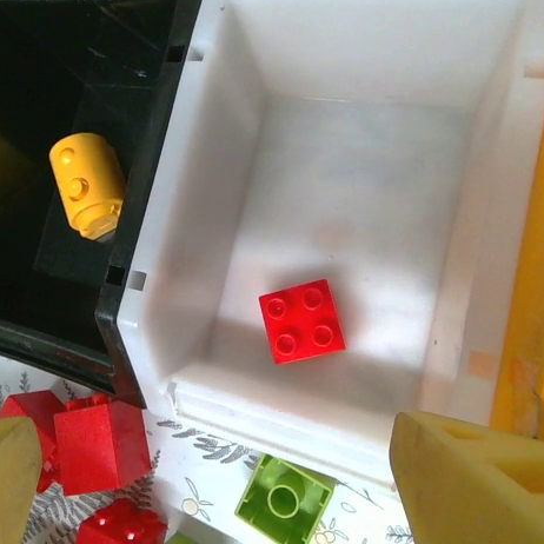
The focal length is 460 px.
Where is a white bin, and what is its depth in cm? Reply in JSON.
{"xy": [356, 123], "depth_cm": 22.6}
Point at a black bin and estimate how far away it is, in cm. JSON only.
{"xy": [62, 60], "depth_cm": 26.1}
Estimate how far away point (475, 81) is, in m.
0.18
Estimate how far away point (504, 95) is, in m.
0.14
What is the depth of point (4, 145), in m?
0.24
